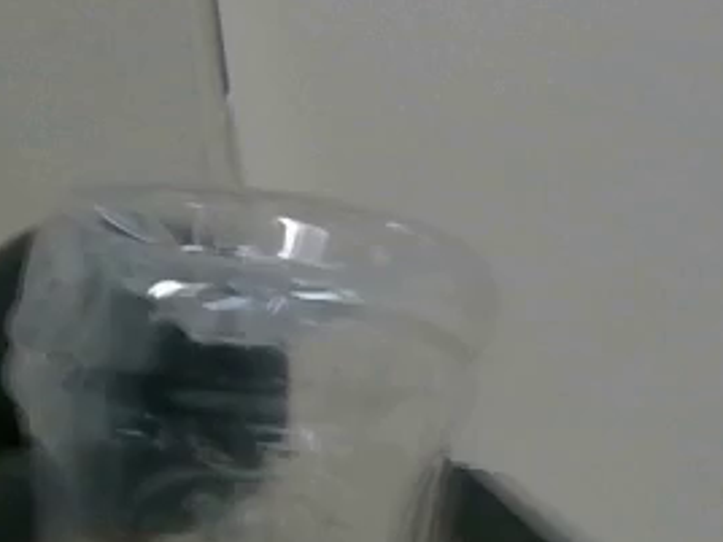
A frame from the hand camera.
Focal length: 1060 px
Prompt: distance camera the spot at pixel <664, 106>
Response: 48.0 centimeters

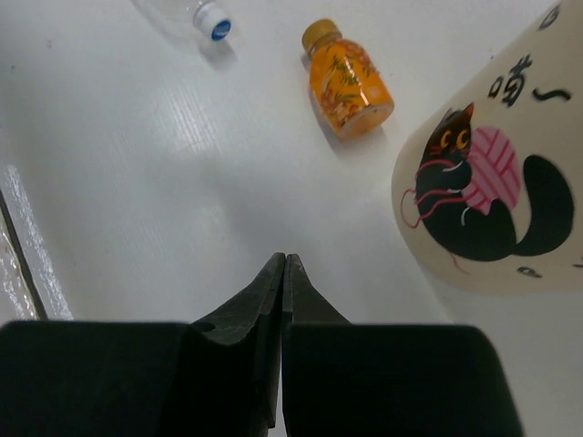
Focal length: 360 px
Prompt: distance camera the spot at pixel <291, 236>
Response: 34.7 centimeters

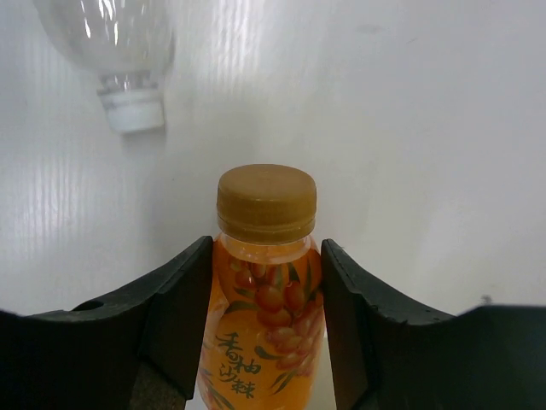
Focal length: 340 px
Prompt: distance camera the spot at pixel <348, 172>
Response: 24.4 centimeters

